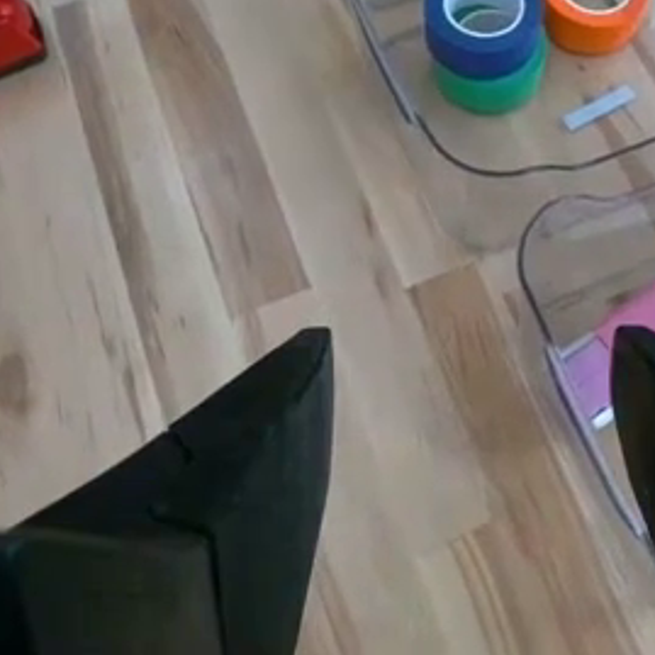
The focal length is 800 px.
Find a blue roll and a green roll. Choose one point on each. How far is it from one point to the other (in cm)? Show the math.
Blue roll: pixel (483, 6), depth: about 42.1 cm
Green roll: pixel (483, 96), depth: about 43.2 cm
Difference across the image: about 4.6 cm
Depth difference = 43.2 - 42.1 = 1.1 cm
Total distance = sqrt(difference across the image^2 + depth difference^2) = sqrt(4.6^2 + 1.1^2) = 4.7 cm
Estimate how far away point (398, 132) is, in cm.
44.3
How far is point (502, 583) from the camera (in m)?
0.35
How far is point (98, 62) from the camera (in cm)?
46.5
